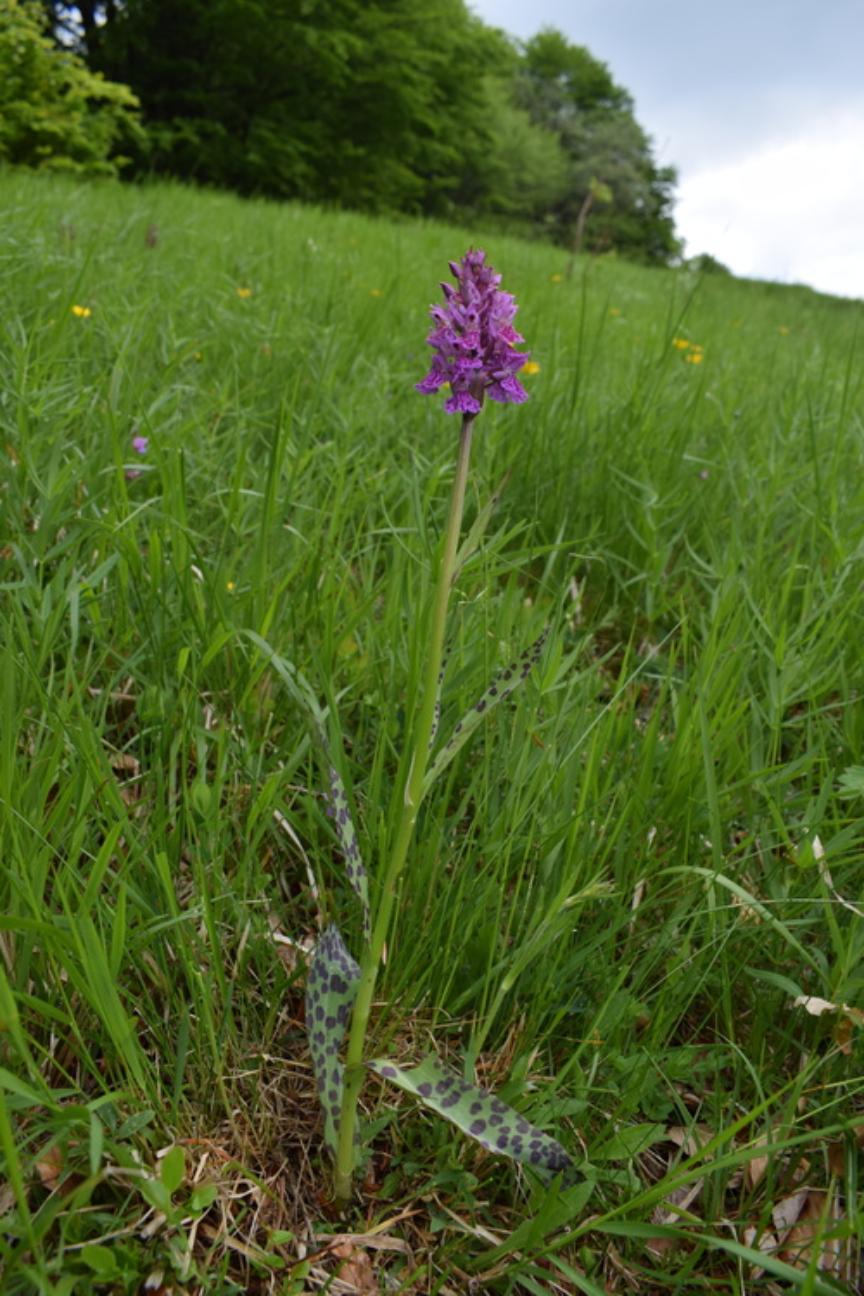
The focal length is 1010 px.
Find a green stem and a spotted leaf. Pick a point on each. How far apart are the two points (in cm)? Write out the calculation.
Green stem: at (403, 830), depth ≈ 37.3 cm
Spotted leaf: at (334, 776), depth ≈ 38.6 cm
Difference in the image plane ≈ 3.2 cm
Depth difference = 38.6 - 37.3 = 1.3 cm
Distance = sqrt(difference in the image plane^2 + depth difference^2) = sqrt(3.2^2 + 1.3^2) = 3.5 cm
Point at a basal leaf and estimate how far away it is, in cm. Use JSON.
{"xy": [330, 1022], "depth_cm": 39.3}
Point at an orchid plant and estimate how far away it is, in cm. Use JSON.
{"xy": [332, 968], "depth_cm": 38.9}
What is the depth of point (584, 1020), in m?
0.459
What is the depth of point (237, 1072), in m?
0.423
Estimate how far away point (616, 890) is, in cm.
48.7
